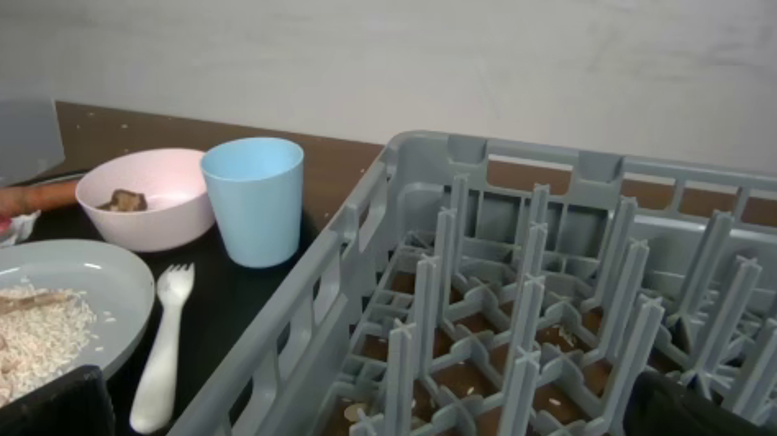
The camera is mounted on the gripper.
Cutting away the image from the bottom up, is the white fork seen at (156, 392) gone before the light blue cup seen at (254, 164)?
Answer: Yes
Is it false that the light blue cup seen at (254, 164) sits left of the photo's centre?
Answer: No
